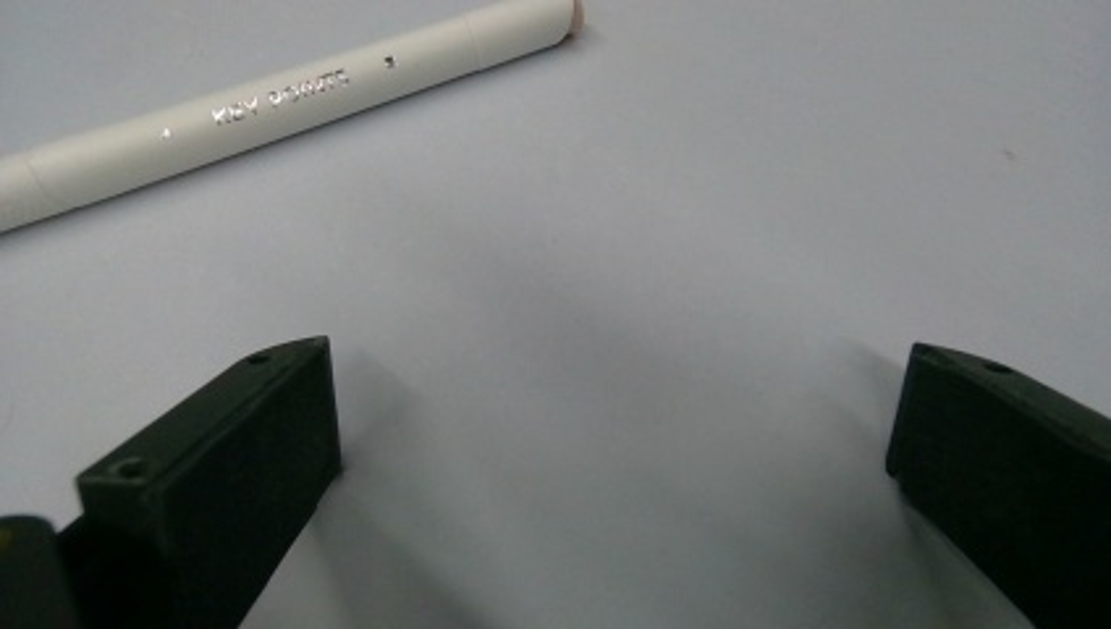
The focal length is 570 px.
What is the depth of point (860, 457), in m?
0.096
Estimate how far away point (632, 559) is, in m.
0.089
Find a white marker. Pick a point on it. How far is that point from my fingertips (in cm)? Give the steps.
Where the fingertips would meet: pixel (599, 347), depth: about 11.2 cm
White marker: pixel (98, 163), depth: about 11.2 cm
Ahead = object depth - fingertip depth = 11.2 - 11.2 = 0.0 cm
Right of the fingertips: about -9.9 cm
Down from the fingertips: about -3.6 cm
Distance = sqrt(ahead^2 + right^2 + down^2) = sqrt(0.0^2 + (-9.9)^2 + (-3.6)^2) = 10.5 cm
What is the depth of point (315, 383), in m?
0.075
